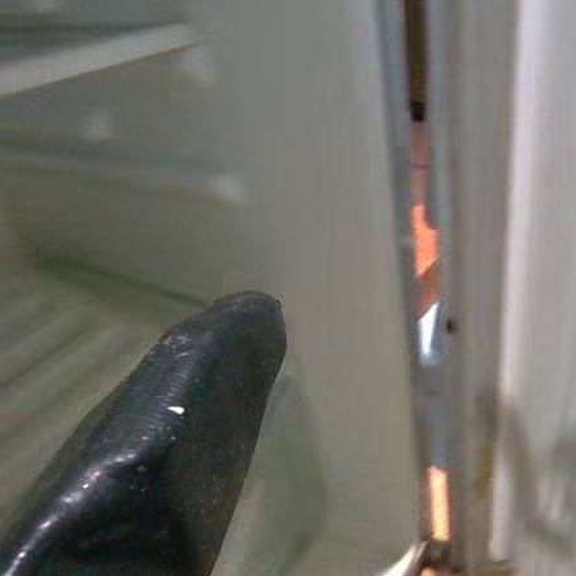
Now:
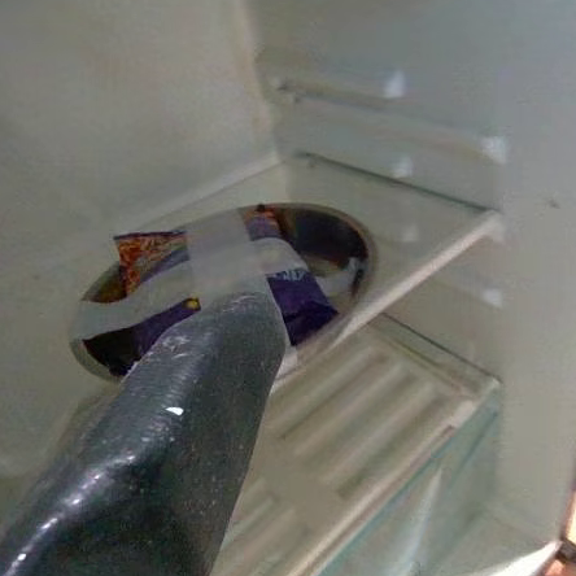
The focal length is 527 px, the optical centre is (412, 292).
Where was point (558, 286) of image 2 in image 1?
[305, 124]
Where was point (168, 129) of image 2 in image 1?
out of view
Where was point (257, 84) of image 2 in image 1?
out of view
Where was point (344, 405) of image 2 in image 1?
[9, 397]
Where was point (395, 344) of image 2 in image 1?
[118, 303]
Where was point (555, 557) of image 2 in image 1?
[421, 565]
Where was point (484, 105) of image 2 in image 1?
out of view
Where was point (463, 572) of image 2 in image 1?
out of view
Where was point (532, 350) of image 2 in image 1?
[306, 258]
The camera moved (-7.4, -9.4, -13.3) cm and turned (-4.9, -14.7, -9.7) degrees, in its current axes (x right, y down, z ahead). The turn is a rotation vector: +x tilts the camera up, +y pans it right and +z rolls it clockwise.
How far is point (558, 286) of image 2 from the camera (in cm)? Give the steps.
Match in image 1: (305, 124)
Lens distortion: small
Corrected for the turn = (305, 124) rotated by (4.9, 14.7, 9.7) degrees = (474, 71)
Disparity in y = 71 - 286 = -215 px
Pixels from centre = 71 - 292 = -221 px
Depth = (focal length * move down - pixels from centre * move ahead) / disparity = (527 * (-9.4) - (-221) * (-13.3)) / (-215) = (-4953.8 - 2939.3) / (-215) = -7893.1 / (-215) = 36.7 cm
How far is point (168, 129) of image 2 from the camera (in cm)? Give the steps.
Match in image 1: out of view, so can't triangulate
Estimated depth ~ 41.2 cm
